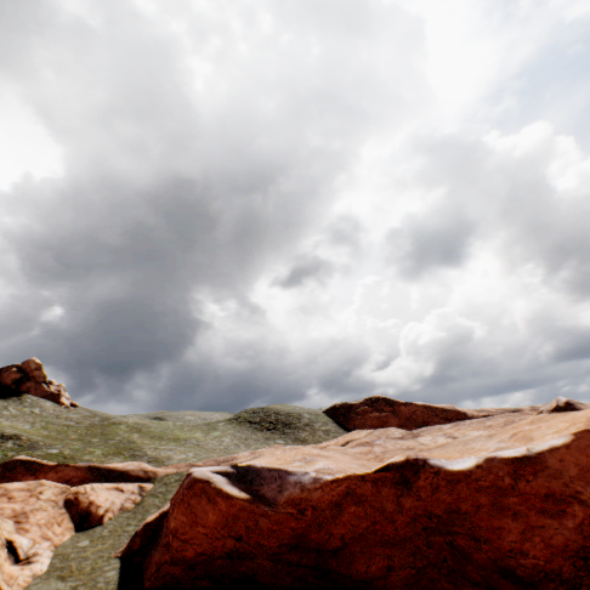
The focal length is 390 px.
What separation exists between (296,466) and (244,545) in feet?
14.3

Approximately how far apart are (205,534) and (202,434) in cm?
3930

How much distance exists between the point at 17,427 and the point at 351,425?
155ft

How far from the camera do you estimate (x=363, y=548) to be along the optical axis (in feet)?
56.5

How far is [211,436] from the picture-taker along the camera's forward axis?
54353 millimetres

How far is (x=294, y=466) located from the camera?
19.2m

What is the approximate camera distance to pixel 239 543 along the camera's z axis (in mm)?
18258

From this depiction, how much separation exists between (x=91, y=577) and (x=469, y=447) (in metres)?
21.2

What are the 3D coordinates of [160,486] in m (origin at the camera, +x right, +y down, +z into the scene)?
(-11.42, 16.36, 32.44)

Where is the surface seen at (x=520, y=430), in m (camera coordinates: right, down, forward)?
(11.49, 6.98, 19.65)

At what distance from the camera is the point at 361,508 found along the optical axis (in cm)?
1694

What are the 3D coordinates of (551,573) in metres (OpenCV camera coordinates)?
(9.95, 10.85, 14.74)

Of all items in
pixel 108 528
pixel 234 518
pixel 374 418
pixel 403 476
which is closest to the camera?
pixel 403 476

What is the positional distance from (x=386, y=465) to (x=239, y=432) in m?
43.9

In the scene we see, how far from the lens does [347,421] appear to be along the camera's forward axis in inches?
2518

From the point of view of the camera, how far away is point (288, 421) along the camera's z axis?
195 feet

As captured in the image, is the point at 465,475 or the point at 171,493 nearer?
the point at 465,475

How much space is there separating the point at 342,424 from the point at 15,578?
50.8m

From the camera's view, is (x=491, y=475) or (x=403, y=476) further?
(x=403, y=476)

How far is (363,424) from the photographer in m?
62.3

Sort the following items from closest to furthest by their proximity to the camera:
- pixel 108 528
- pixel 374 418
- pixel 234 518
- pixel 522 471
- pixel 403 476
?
1. pixel 522 471
2. pixel 403 476
3. pixel 234 518
4. pixel 108 528
5. pixel 374 418

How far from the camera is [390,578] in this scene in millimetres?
17051
